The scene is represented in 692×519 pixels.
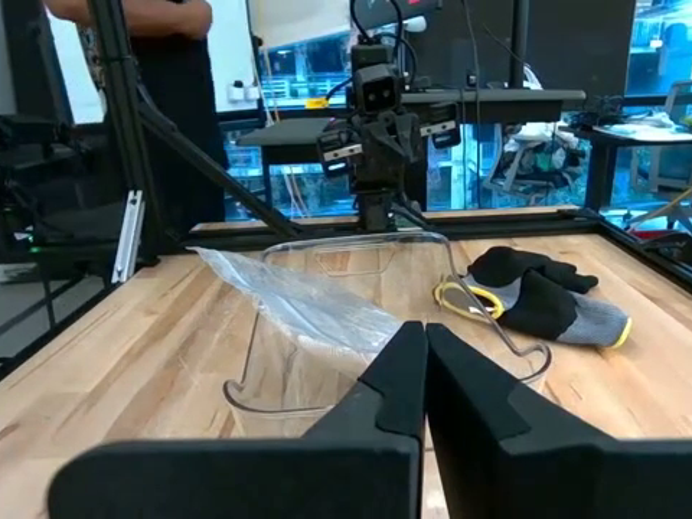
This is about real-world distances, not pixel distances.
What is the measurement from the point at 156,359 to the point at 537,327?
37.9 cm

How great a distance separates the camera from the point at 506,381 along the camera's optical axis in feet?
0.24

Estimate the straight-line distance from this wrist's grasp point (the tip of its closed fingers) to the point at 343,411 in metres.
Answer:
0.05

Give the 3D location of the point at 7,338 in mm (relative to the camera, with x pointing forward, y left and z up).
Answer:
(2292, 1580, -369)

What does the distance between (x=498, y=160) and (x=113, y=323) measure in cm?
287.7

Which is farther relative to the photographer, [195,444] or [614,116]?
[614,116]

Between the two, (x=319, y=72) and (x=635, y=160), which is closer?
(x=635, y=160)

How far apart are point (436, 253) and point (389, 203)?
0.365 feet

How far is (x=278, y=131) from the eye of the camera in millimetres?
1202

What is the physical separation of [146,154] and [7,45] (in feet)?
8.13

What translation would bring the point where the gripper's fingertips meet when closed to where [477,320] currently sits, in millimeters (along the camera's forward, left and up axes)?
(381, -123, -47)

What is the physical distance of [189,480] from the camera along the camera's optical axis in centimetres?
3.6

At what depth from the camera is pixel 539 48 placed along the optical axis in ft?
8.12

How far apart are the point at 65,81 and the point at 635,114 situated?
127.84 inches

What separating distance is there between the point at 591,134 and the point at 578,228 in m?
1.85

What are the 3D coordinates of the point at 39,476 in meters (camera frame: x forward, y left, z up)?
(0.338, 0.213, -0.151)

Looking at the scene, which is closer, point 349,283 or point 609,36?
point 349,283

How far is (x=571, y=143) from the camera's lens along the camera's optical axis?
112.60 inches

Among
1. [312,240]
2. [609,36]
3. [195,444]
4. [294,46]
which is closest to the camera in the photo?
[195,444]

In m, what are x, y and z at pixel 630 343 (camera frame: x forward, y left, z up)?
(0.428, -0.276, -0.082)

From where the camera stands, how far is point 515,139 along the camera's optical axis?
9.714ft

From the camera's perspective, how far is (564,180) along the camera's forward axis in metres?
3.02

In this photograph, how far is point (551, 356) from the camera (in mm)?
420

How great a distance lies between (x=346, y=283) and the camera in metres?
0.62

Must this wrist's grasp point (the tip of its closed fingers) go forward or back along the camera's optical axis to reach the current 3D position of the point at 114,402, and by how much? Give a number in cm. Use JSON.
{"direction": "forward", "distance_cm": 30.5}

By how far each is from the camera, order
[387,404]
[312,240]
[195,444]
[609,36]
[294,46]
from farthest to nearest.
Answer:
[294,46] → [609,36] → [312,240] → [387,404] → [195,444]

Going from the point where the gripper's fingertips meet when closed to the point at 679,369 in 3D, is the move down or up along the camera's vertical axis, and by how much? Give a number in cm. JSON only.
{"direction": "down", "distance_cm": 7.8}
